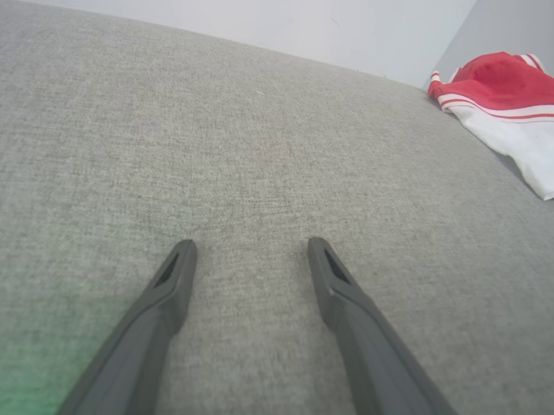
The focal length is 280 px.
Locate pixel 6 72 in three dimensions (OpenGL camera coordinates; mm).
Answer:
(-126, 63, -117)

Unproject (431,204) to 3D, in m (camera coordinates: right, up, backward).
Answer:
(0.075, 0.002, -0.143)

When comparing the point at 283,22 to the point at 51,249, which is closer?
the point at 51,249

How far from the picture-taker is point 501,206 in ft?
0.542

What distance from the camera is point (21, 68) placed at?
0.121m

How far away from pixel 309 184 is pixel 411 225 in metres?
0.048

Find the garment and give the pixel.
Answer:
(521, 121)

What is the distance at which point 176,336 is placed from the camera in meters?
0.075

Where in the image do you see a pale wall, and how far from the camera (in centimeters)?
[291,29], 48.0 centimeters

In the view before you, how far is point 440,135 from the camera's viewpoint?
0.682 feet

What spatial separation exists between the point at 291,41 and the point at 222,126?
44.4 cm

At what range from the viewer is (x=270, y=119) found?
0.494 ft

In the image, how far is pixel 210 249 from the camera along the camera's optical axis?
0.302 feet

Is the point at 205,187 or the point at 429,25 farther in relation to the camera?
the point at 429,25

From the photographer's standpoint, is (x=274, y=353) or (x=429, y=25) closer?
(x=274, y=353)

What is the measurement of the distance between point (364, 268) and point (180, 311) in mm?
65

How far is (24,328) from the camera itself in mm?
64

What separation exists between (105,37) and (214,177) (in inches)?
5.32

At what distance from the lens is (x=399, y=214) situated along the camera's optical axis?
131mm
